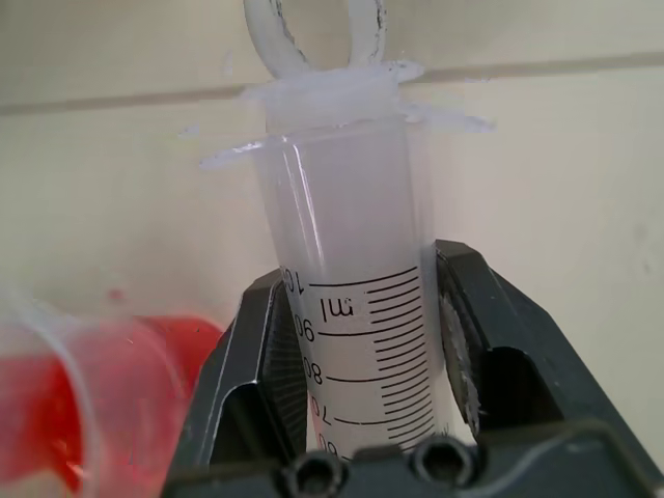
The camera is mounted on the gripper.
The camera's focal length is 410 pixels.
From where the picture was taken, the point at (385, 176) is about 7.2 centimetres away.
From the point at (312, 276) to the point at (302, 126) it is 2.7 centimetres.
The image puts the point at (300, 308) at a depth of 7.9 centimetres.
